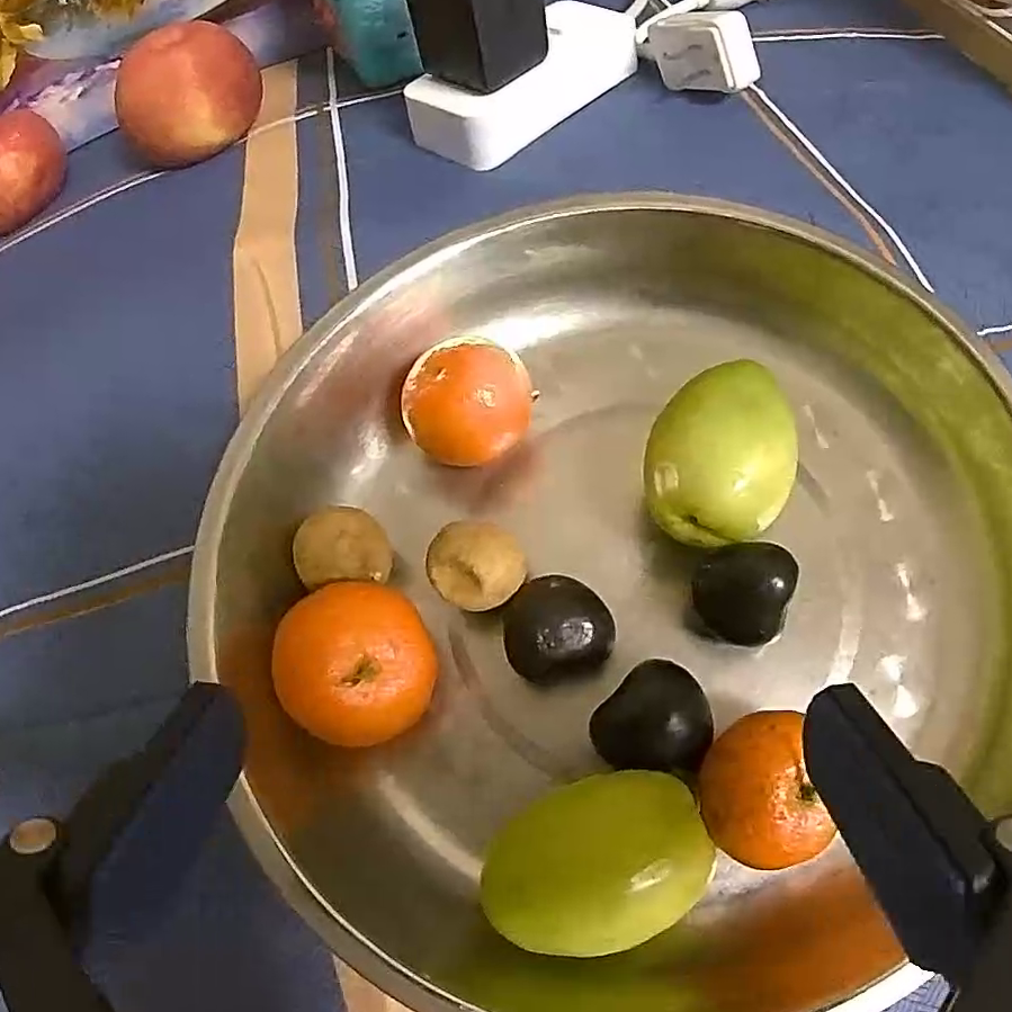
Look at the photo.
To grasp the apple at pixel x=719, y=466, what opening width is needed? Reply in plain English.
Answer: The physical width of the apple at pixel x=719, y=466 comes out to 3.8 centimetres.
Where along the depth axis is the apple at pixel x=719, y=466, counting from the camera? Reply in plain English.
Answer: From the lens, the apple at pixel x=719, y=466 is about 15.9 centimetres away.
